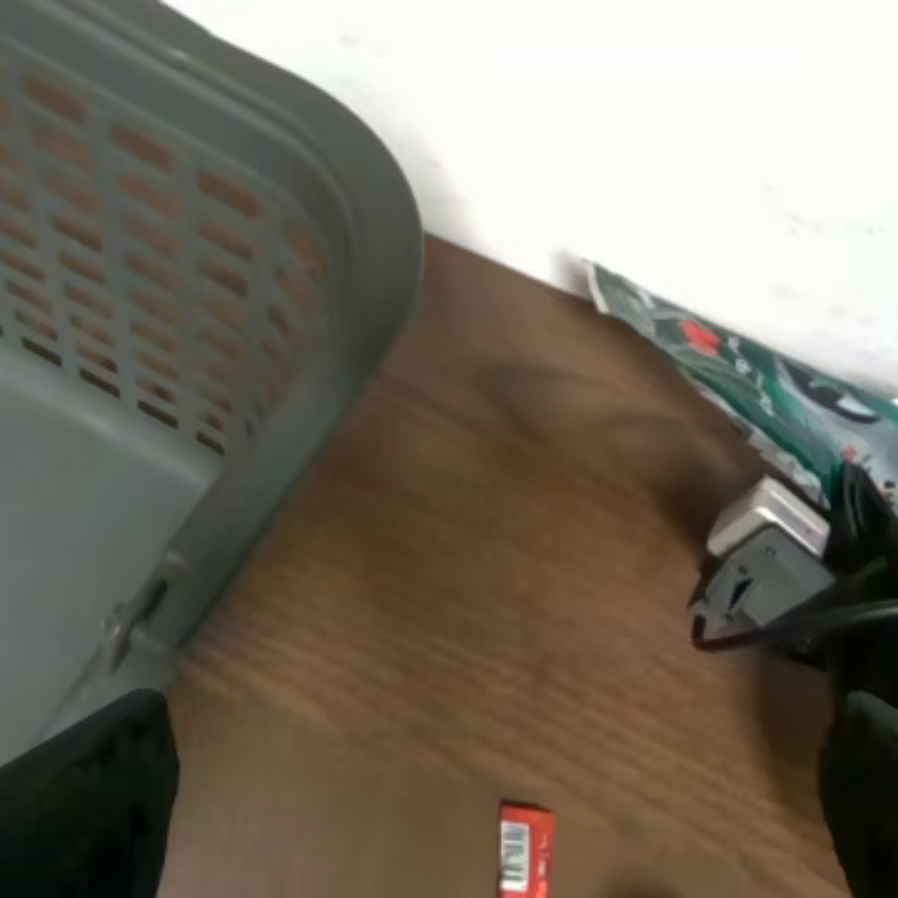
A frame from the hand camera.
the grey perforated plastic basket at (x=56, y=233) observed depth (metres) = 0.372
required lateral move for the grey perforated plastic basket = left
